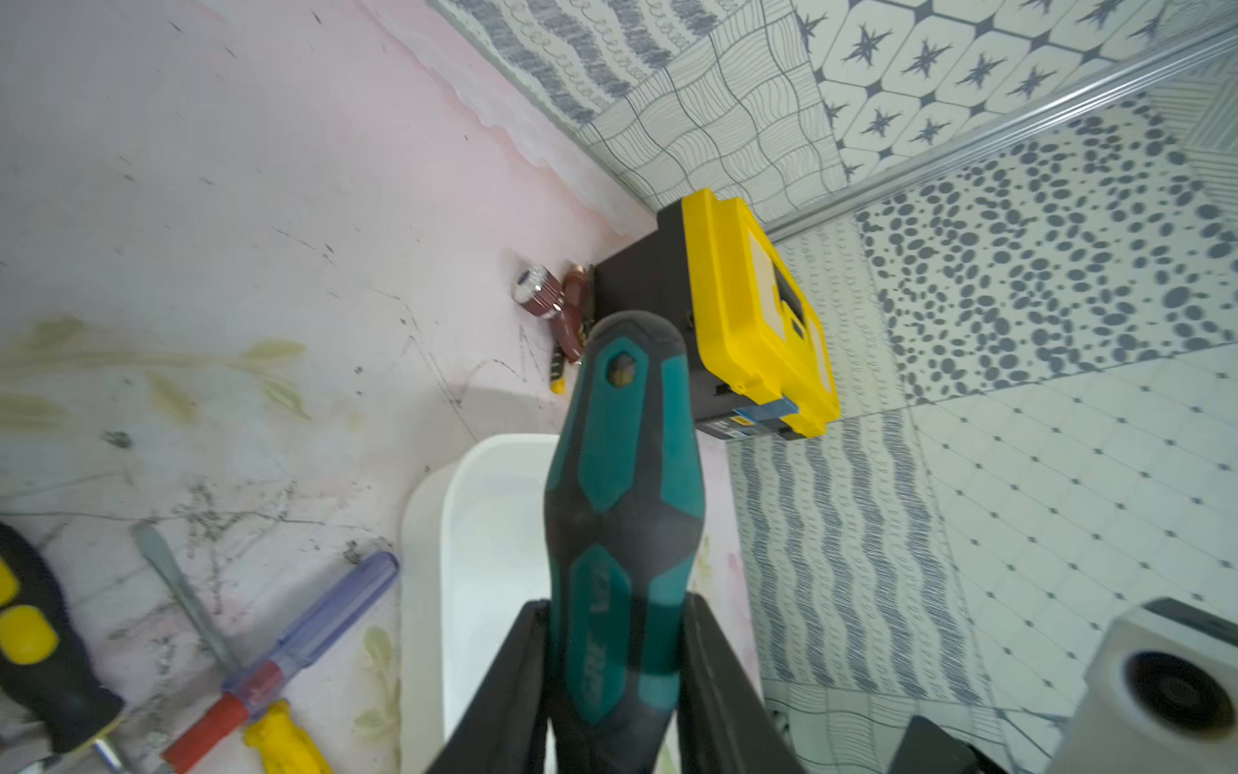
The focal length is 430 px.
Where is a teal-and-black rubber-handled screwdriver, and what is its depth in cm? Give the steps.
Pixel: (625, 487)
Edge pixels: (547, 542), (698, 542)
Span in the image = 698 - 547 = 151 px
Real span ≈ 2.7 cm
Depth = focal length × real span / span in the image = 430 × 2.7 / 151 = 7.7 cm
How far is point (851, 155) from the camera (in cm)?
67.1
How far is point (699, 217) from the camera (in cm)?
40.9
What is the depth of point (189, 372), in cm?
20.7
